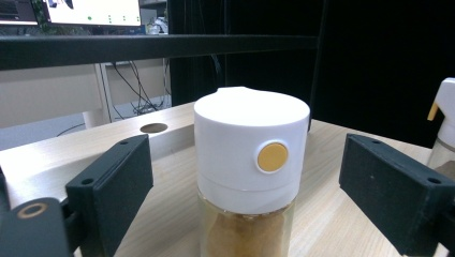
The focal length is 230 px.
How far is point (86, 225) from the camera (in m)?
0.06
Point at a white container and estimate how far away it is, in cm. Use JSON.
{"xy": [251, 121], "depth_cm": 10.6}
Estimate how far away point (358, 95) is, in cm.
83.6
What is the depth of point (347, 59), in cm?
84.0
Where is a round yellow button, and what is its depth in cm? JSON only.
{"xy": [272, 157], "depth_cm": 10.8}
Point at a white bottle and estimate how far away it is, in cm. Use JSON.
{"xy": [441, 161], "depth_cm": 21.4}
